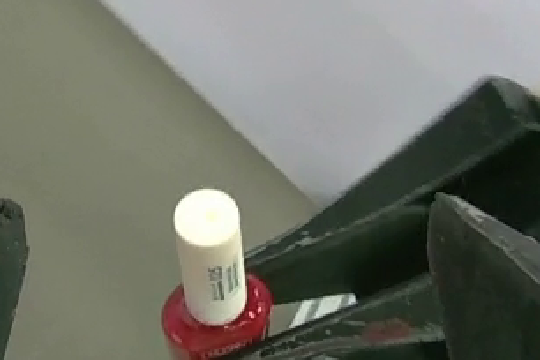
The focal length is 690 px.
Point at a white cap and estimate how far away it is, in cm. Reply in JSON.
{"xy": [207, 219], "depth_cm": 16.2}
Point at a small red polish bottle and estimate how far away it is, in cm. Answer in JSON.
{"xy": [216, 313], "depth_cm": 18.2}
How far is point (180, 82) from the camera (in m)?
0.83
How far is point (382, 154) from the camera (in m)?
0.81
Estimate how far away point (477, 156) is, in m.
0.20
